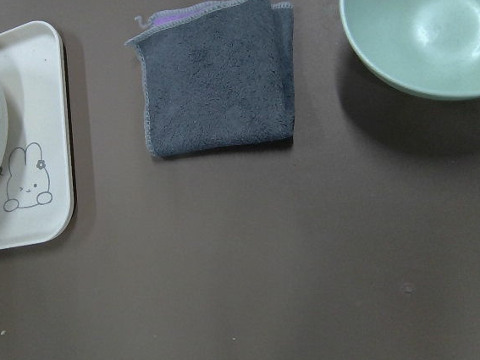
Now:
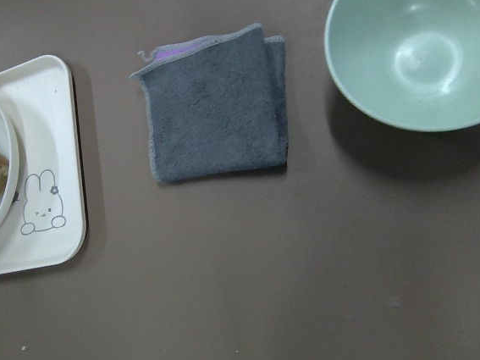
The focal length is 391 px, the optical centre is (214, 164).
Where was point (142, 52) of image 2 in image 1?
[139, 18]
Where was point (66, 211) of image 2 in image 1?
[53, 187]
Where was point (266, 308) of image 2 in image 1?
[266, 292]
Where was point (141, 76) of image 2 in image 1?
[138, 43]
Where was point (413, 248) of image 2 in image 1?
[427, 229]
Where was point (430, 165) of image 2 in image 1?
[448, 141]
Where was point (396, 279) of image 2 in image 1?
[408, 263]
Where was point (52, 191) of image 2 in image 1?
[39, 166]
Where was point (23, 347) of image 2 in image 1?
[2, 332]
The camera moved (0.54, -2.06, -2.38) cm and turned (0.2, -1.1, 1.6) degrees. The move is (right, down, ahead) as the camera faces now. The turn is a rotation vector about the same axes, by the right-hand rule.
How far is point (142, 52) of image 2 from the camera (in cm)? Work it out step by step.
Match in image 1: (139, 18)
Lens distortion: small
With the camera's turn undone = (139, 18) rotated by (-0.2, 1.1, -1.6) degrees = (143, 22)
Disparity in y = 22 - 52 = -30 px
Pixels from centre = 22 - 164 = -142 px
Depth = (focal length * move down - pixels from centre * move ahead) / disparity = (391 * (-2.06) - (-142) * (-2.38)) / (-30) = (-805.46 - 337.96) / (-30) = -1143.42 / (-30) = 38.1 cm
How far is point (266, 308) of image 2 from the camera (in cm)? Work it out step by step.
Match in image 1: (266, 292)
Lens distortion: small
With the camera's turn undone = (266, 292) rotated by (-0.2, 1.1, -1.6) degrees = (277, 292)
Disparity in y = 292 - 308 = -16 px
Pixels from centre = 292 - 164 = 128 px
Depth = (focal length * move down - pixels from centre * move ahead) / disparity = (391 * (-2.06) - 128 * (-2.38)) / (-16) = (-805.46 - (-304.64)) / (-16) = -500.82 / (-16) = 31.3 cm
